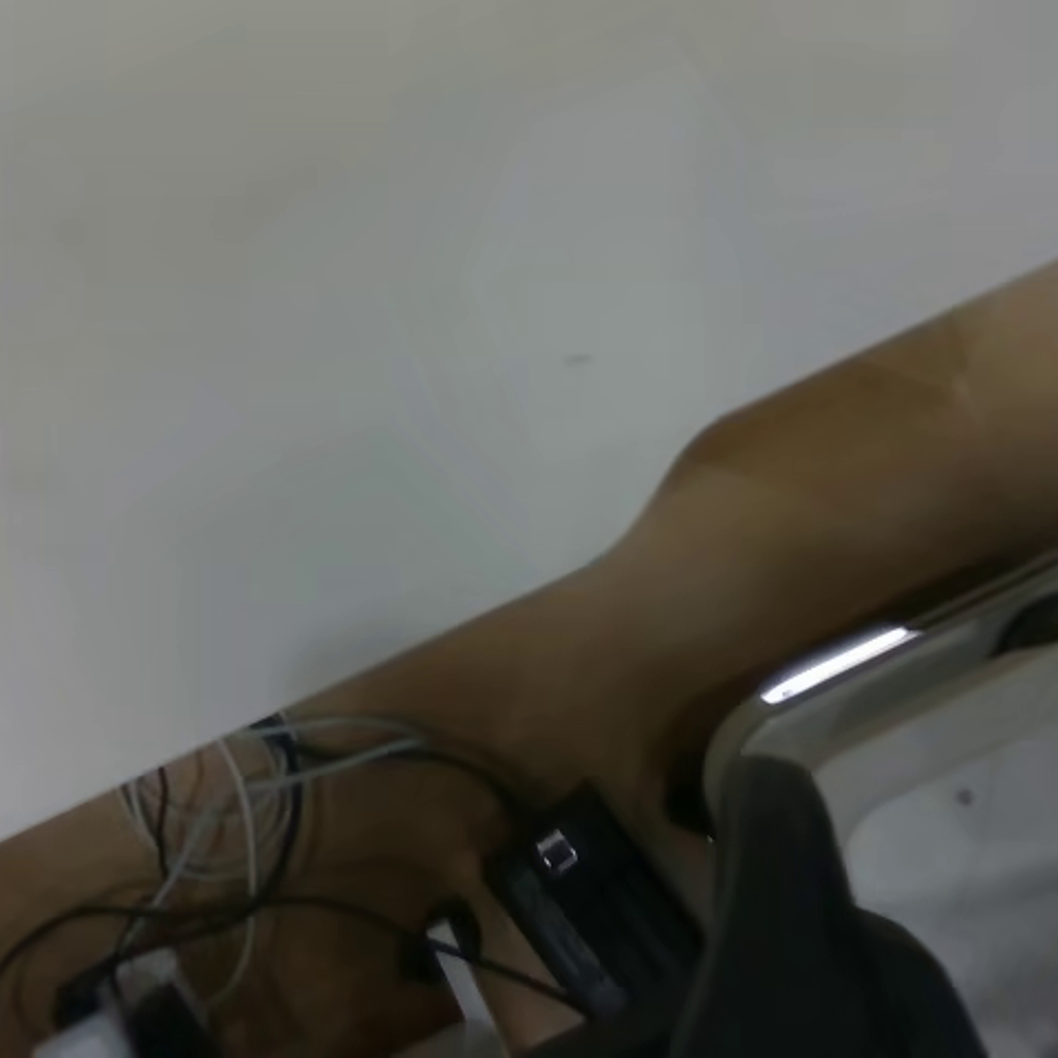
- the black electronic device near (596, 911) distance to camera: 121.1 centimeters
